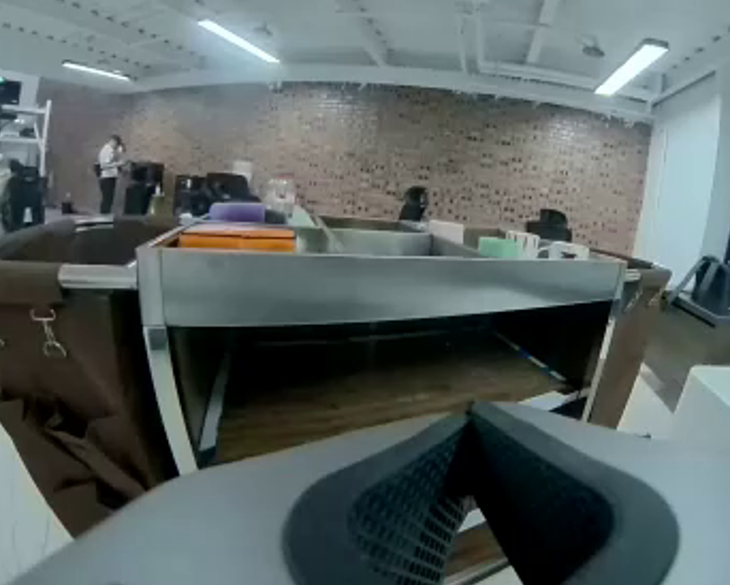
Question: Is the point at (x=393, y=28) further away from the camera than the cart located at (x=359, y=287)? True or false?
Answer: True

Question: Is the point at (x=357, y=35) further away from the camera than the point at (x=630, y=417)? True or false?
Answer: True

Question: Is the point at (x=233, y=129) further away from the camera than the point at (x=314, y=69)? True or false?
Answer: True

